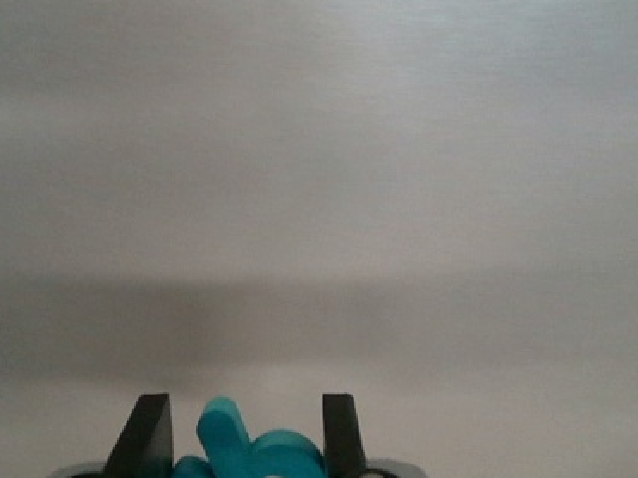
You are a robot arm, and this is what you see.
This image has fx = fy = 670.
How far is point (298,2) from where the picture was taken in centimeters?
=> approximately 19 centimeters
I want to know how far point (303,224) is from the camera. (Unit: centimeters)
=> approximately 21 centimeters
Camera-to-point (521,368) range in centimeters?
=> approximately 24 centimeters
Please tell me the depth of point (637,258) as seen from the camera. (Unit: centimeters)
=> approximately 23 centimeters
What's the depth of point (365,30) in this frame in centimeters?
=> approximately 19 centimeters
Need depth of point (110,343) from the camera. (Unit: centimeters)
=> approximately 22 centimeters
